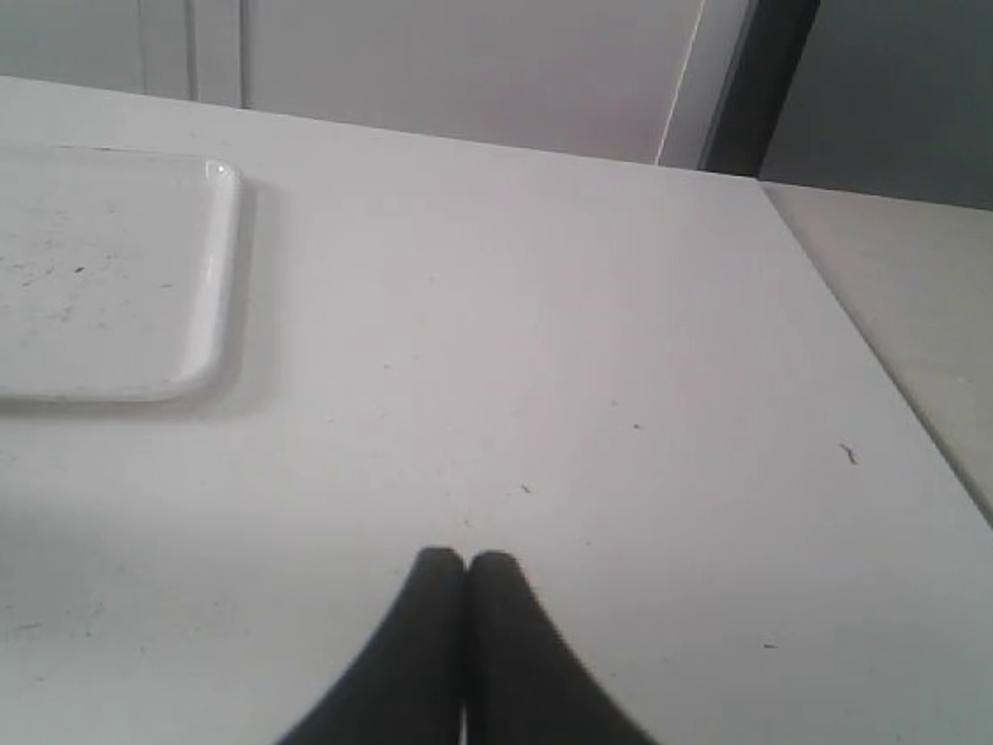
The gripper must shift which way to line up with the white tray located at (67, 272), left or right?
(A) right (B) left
B

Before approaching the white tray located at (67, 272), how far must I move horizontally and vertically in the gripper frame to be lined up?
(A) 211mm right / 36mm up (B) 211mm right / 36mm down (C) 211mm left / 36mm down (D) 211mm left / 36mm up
C

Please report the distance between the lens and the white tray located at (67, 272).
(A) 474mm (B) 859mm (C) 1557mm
A

